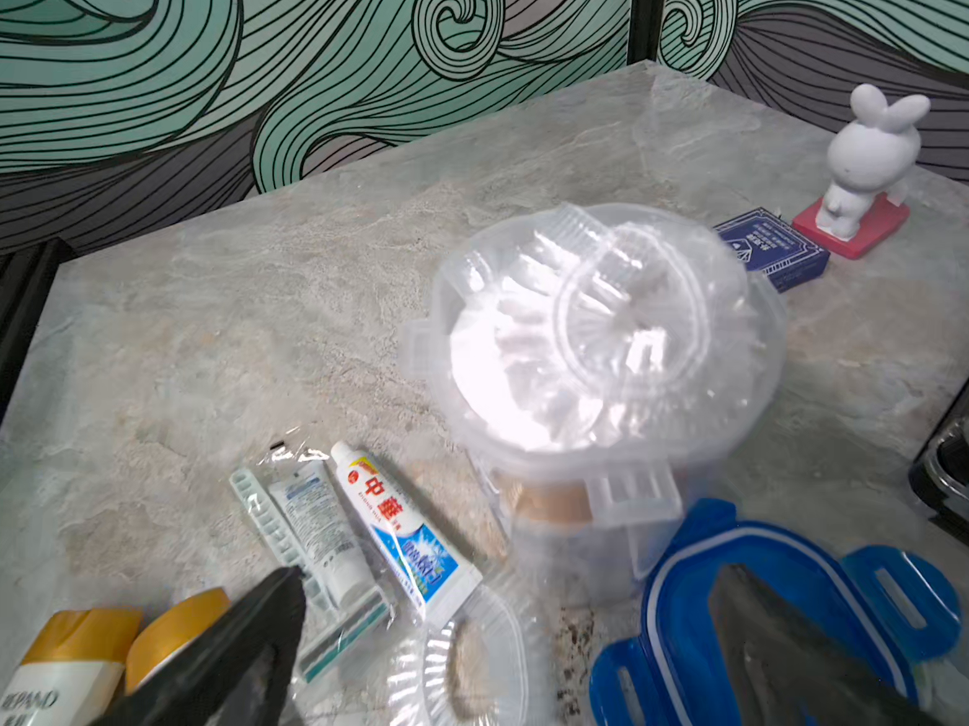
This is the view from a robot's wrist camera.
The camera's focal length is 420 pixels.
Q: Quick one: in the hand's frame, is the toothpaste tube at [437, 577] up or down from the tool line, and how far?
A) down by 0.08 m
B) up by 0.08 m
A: A) down by 0.08 m
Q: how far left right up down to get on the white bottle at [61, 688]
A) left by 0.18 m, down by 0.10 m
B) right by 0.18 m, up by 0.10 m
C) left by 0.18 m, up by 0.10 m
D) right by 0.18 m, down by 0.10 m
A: A) left by 0.18 m, down by 0.10 m
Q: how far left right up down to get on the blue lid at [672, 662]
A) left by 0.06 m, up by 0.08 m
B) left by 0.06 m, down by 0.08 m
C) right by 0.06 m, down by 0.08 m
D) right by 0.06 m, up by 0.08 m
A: C) right by 0.06 m, down by 0.08 m
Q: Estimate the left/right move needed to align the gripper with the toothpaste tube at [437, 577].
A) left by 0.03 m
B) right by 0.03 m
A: A) left by 0.03 m
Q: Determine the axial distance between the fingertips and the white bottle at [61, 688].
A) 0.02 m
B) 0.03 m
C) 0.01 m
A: B) 0.03 m
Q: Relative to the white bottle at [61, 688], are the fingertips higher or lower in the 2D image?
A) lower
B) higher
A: B) higher
